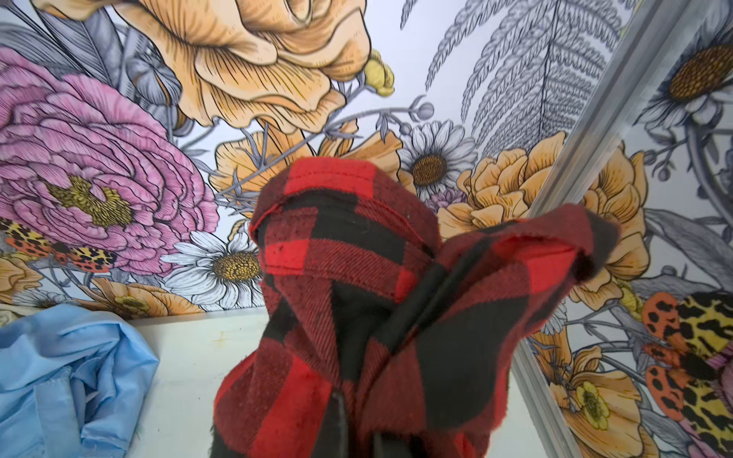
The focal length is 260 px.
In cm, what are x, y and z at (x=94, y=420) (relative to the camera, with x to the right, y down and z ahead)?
(-44.6, 28.3, 42.9)

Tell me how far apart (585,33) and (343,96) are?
26.3 cm

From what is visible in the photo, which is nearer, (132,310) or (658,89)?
(658,89)

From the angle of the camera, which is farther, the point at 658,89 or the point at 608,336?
the point at 608,336

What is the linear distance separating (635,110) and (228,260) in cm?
63.0

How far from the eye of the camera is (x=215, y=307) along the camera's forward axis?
595mm

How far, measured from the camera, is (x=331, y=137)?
1.090ft

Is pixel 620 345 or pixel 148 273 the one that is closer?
pixel 620 345

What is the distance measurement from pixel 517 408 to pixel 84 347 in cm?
77.7

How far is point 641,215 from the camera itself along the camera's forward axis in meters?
0.304

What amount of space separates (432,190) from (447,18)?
7.95 inches

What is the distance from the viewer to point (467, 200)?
422 millimetres

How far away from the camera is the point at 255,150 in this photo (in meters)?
0.340

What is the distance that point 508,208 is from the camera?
1.449ft

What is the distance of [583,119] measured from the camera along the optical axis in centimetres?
32.9

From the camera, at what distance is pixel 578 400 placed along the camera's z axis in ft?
1.358

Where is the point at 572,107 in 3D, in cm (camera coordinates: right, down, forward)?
(27.1, -15.8, 32.6)

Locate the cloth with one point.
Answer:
(357,278)
